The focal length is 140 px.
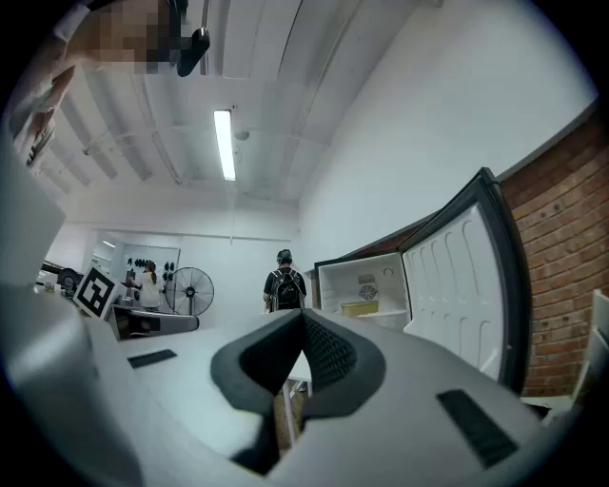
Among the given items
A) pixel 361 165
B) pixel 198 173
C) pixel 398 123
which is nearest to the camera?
pixel 398 123

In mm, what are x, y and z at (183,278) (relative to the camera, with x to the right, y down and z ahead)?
(-2167, 673, 2051)

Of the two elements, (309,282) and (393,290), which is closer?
(393,290)

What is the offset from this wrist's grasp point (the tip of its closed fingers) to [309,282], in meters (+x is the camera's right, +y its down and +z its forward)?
(0.100, 0.790, 2.722)

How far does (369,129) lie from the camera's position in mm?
1071

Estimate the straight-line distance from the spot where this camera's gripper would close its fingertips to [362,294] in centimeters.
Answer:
74.1

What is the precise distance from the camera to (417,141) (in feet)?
2.161

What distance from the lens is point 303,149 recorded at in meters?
2.025

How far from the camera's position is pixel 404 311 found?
1.524ft

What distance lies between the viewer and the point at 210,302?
2138mm

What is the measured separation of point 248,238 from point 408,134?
2905mm

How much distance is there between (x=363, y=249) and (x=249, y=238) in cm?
233.7

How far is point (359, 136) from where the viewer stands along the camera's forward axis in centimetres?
122.9

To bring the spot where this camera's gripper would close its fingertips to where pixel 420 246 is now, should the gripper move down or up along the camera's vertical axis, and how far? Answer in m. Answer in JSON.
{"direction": "up", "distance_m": 0.034}

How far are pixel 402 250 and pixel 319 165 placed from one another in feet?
7.172

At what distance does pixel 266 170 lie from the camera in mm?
2459

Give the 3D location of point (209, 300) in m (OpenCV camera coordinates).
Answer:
(-1.686, 1.058, 2.156)

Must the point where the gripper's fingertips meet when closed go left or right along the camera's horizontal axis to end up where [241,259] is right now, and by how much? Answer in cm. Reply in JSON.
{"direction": "left", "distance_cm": 125.1}

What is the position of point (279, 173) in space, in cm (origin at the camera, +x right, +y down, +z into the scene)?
(-48.8, -126.5, 254.0)

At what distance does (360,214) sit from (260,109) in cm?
176.4

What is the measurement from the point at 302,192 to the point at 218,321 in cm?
307.2

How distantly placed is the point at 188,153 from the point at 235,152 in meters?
0.985

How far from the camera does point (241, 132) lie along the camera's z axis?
55.84 inches

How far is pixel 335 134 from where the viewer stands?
1696 millimetres

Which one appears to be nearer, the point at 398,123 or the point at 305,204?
the point at 398,123

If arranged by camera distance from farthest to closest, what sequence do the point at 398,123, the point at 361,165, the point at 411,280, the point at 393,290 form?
the point at 361,165, the point at 398,123, the point at 393,290, the point at 411,280

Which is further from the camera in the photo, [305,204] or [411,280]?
[305,204]
